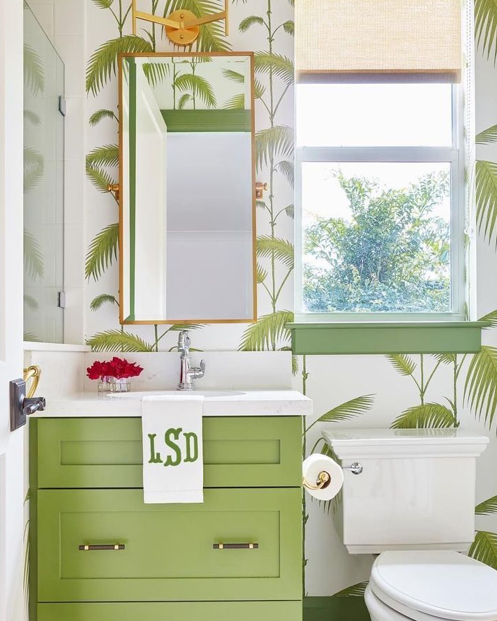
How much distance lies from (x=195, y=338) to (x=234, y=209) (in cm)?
48

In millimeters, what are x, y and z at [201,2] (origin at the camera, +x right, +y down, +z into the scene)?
(-171, -1112, 2208)

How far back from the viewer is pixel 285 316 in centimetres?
219

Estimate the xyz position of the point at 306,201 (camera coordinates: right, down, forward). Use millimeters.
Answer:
(218, -408, 2288)

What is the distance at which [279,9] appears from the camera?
2.20 m

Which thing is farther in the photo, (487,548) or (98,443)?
(487,548)

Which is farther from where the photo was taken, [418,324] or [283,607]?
[418,324]

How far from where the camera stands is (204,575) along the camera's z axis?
64.7 inches

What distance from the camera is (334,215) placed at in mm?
2288

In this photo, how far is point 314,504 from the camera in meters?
2.13

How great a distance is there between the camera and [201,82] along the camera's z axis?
218 centimetres

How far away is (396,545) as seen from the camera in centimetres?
191

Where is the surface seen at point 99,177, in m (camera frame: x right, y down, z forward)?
(-0.54, -0.48, 2.19)

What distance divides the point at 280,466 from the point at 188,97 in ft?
4.38

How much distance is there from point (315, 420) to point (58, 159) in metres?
1.28

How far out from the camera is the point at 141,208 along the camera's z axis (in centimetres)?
217

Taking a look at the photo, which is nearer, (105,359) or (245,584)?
(245,584)

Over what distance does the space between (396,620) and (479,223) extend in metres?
1.37

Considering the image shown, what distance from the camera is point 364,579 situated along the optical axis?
214 cm

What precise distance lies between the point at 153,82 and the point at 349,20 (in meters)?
0.74

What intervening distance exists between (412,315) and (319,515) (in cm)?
80
